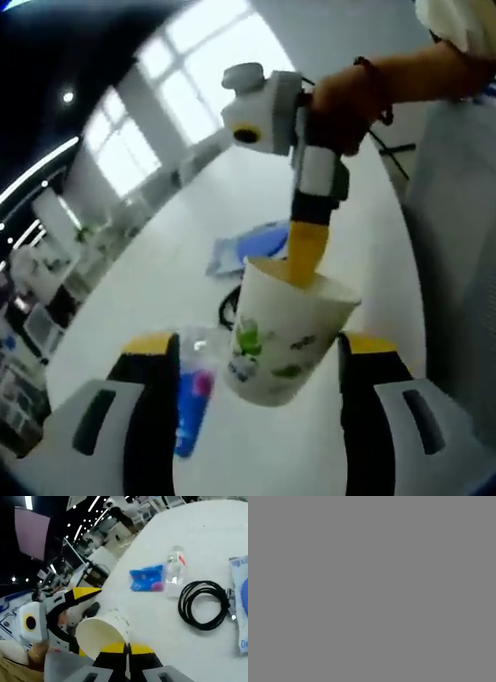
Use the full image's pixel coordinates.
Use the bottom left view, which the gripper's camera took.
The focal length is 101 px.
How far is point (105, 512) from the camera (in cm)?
359.1
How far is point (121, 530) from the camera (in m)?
3.716
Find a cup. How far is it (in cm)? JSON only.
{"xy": [100, 634], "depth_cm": 11.4}
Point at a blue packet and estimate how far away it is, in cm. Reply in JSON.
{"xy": [147, 578], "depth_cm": 31.3}
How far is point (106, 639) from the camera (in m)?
0.113
